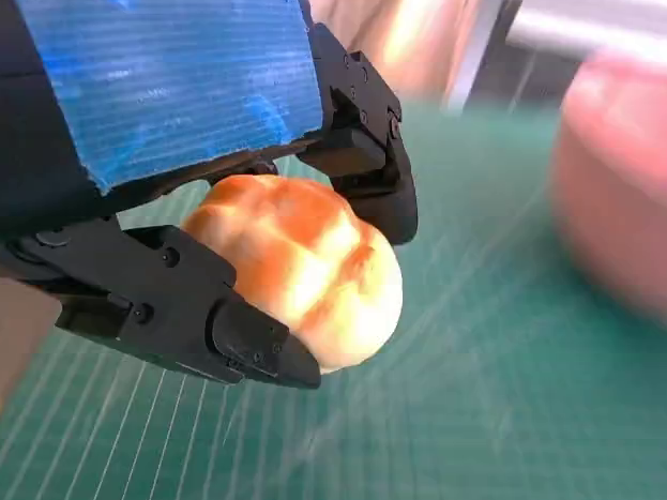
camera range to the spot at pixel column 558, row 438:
18.8 cm.
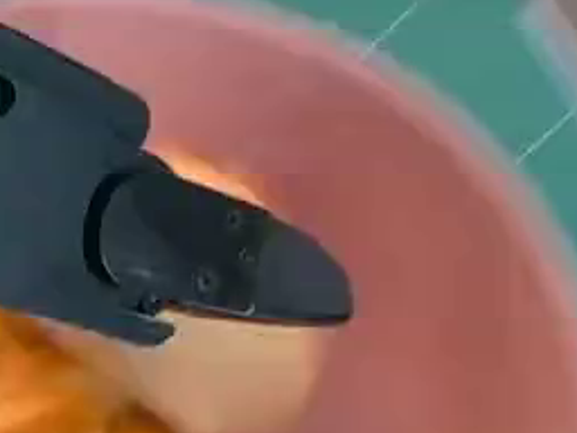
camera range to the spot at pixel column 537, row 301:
20.7 cm.
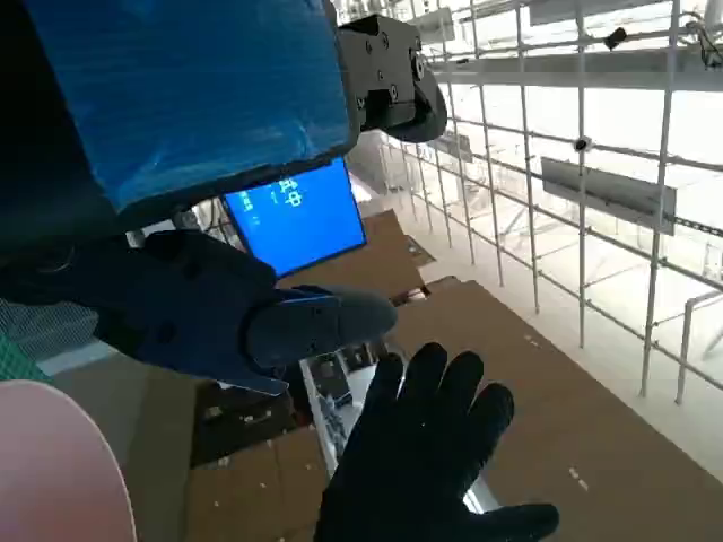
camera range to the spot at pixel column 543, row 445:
223.0 cm.
